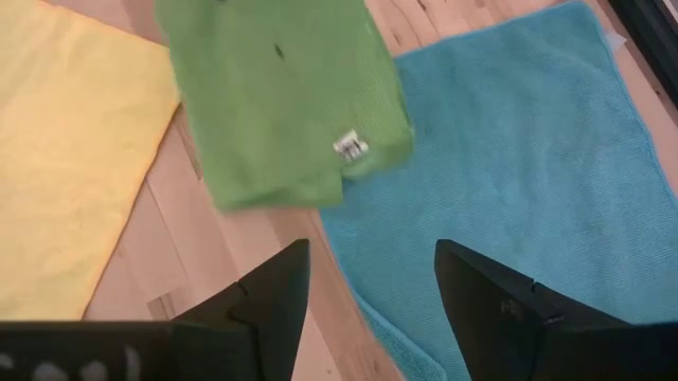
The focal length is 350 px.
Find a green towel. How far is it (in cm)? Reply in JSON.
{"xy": [288, 79], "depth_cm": 24.9}
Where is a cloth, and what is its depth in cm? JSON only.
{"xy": [90, 95], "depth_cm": 32.4}
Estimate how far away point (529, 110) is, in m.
0.298
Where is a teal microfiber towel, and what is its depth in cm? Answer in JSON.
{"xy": [531, 181], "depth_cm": 29.2}
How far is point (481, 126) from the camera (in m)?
0.299
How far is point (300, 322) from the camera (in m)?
0.091
